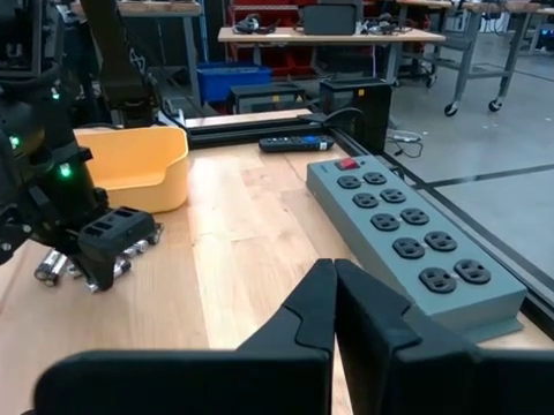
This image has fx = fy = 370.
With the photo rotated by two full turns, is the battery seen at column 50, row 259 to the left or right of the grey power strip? left
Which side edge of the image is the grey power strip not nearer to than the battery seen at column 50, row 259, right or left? left
